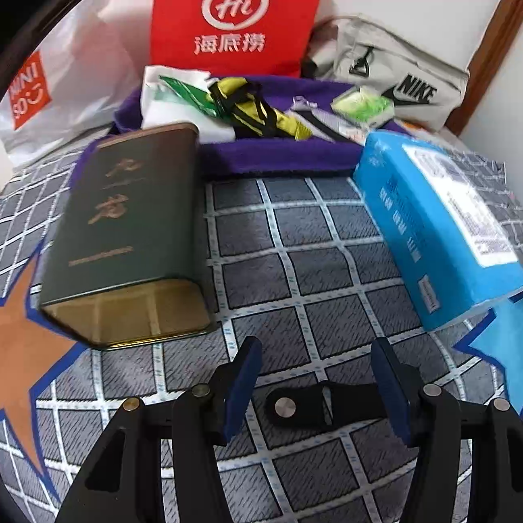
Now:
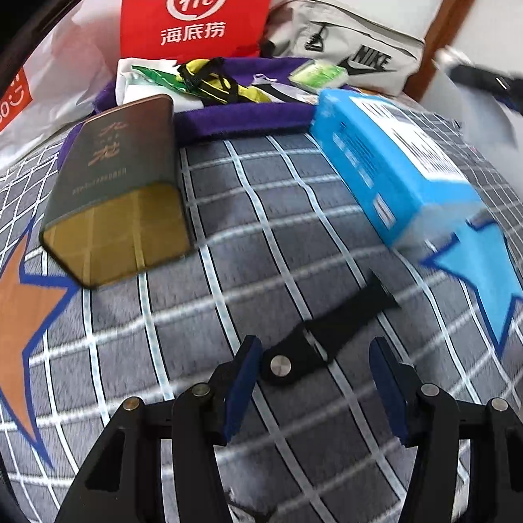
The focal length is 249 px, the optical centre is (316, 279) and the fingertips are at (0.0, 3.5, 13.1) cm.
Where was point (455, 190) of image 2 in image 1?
[505, 275]
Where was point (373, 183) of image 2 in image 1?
[420, 257]
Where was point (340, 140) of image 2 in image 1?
[388, 197]
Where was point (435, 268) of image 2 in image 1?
[470, 353]
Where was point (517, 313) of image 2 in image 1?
out of view
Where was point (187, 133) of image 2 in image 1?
[215, 169]
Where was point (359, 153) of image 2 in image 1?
[408, 218]
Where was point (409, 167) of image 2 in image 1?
[463, 248]
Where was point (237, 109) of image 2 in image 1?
[273, 146]
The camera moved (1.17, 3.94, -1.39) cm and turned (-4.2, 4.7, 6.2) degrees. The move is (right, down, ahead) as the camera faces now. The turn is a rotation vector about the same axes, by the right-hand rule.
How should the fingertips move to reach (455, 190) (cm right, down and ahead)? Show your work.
In image 1: (505, 275)
Lens distortion: too large to triangulate
Estimated depth: about 15.0 cm
Right of the camera: about 10.0 cm
Down from the camera: about -6.4 cm
Offset = (right, down, depth) - fingertips = (10.0, -6.4, 15.0) - (0.0, 3.5, 13.1) = (10.0, -9.9, 1.9) cm
Would the fingertips close on that exact spot? no
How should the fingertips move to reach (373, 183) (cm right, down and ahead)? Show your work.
In image 1: (420, 257)
Lens distortion: too large to triangulate
Estimated depth: about 16.7 cm
Right of the camera: about 4.1 cm
Down from the camera: about -7.0 cm
Offset = (right, down, depth) - fingertips = (4.1, -7.0, 16.7) - (0.0, 3.5, 13.1) = (4.1, -10.5, 3.6) cm
Would the fingertips close on that exact spot? no
